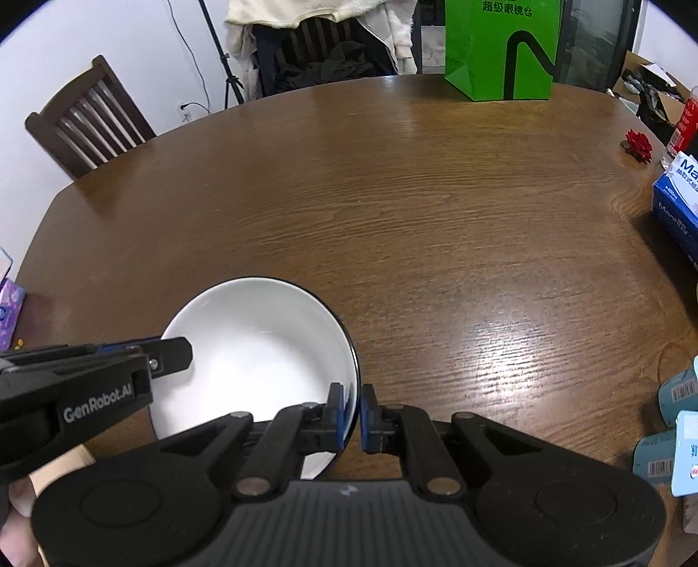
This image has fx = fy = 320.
Tell me the distance between the spot at (333, 206) and the spot at (140, 356). I need it in cm. Just the number.
24.6
What depth would a depth sensor at the camera report for the spot at (626, 280) in cm? Just the number.
23.2
Find the depth of the spot at (333, 206). I need it in cm. Just the number.
31.2
Which is nearer in depth, the spot at (400, 523) or the spot at (163, 147)?
spot at (400, 523)
Along the viewing direction, how far away is the spot at (159, 326) in cm? Just the number.
28.0
Which has the lower depth value, the spot at (140, 356) or the spot at (607, 418)?
spot at (140, 356)
